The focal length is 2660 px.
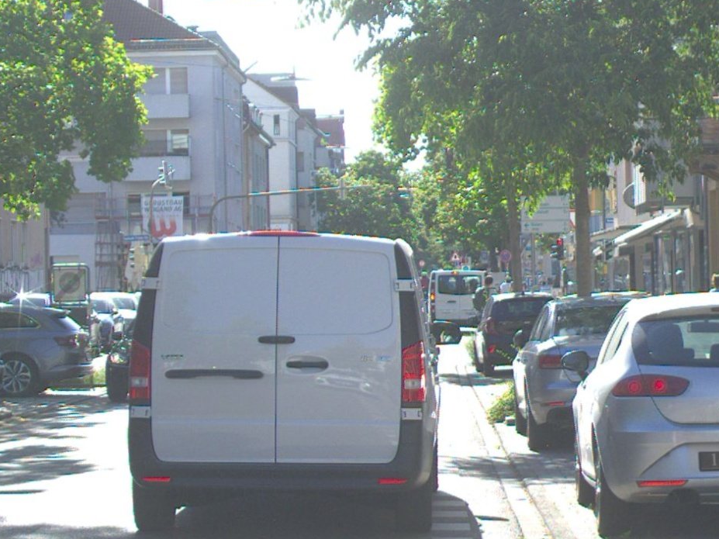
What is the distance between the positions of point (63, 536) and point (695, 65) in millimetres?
16123

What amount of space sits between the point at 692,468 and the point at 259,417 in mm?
2554

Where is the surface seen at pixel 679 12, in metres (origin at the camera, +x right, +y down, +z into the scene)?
(3.45, -2.76, 28.64)

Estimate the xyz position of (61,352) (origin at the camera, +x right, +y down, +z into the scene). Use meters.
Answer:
(-4.65, 1.29, 41.84)

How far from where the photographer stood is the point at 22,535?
16.7 metres

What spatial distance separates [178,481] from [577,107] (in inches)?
535

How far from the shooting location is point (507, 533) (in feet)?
54.9

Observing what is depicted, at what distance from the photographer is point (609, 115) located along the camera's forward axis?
28.8m

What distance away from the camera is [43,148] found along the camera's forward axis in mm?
46911

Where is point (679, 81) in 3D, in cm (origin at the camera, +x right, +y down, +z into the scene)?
(340, -199, 2821)

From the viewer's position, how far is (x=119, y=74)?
46352 mm

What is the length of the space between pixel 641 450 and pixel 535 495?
14.5 ft

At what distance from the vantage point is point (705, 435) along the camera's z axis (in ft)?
50.8

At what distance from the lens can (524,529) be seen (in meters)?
17.1

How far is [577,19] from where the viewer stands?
94.3 ft

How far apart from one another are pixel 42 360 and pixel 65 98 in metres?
5.70

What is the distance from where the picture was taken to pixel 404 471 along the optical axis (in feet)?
51.1

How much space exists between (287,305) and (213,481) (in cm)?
111
